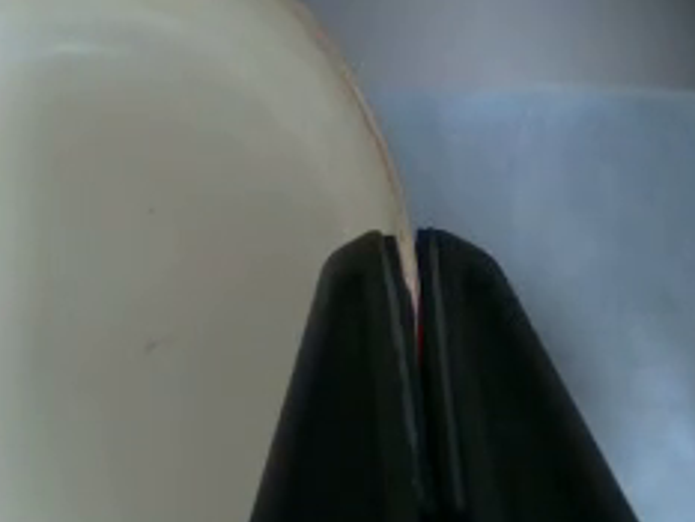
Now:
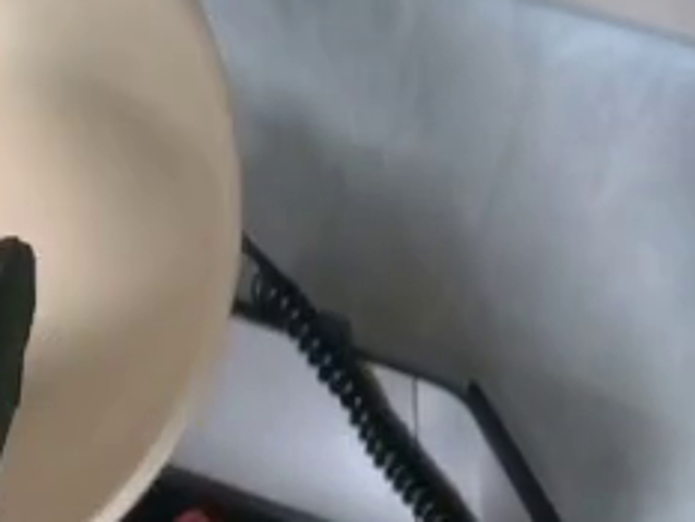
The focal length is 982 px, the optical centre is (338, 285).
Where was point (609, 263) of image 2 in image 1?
[533, 276]
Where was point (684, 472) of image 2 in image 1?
[635, 438]
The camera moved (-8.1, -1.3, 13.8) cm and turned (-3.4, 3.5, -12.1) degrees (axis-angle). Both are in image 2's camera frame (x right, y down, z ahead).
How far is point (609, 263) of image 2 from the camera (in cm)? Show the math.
In image 1: (533, 276)
Lens distortion: small
With the camera's turn undone = (533, 276) rotated by (3.4, -3.5, 12.1) degrees = (476, 253)
Disparity in x = 476 - 609 = -133 px
Pixels from centre = 476 - 338 = 138 px
Depth = (focal length × move right - pixels from centre × move ahead) / disparity = (982 × (-8.1) - 138 × 13.8) / (-133) = (-7954.2 - 1904.4) / (-133) = -9858.6 / (-133) = 74.1 cm
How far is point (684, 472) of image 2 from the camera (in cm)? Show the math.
In image 1: (635, 438)
Lens distortion: small
With the camera's turn undone = (635, 438) rotated by (3.4, -3.5, 12.1) degrees = (537, 428)
Disparity in x = 537 - 684 = -147 px
Pixels from centre = 537 - 338 = 199 px
Depth = (focal length × move right - pixels from centre × move ahead) / disparity = (982 × (-8.1) - 199 × 13.8) / (-147) = (-7954.2 - 2746.2) / (-147) = -10700.4 / (-147) = 72.8 cm
